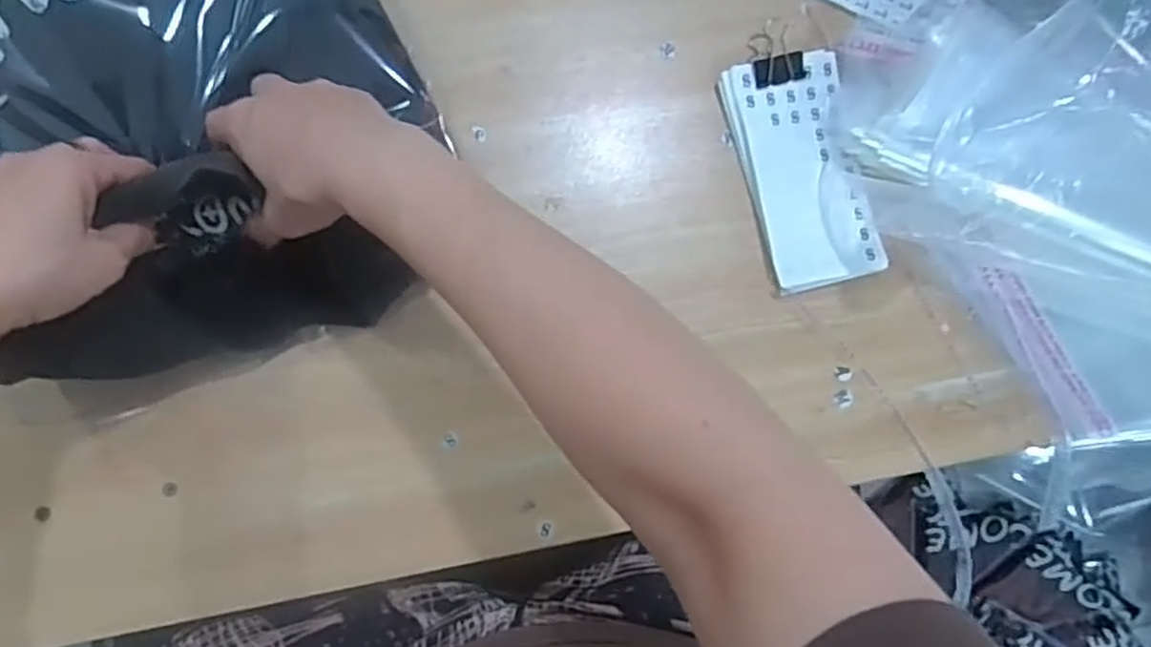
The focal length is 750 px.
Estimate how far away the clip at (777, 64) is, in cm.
46.3
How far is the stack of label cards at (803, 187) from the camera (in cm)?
46.1
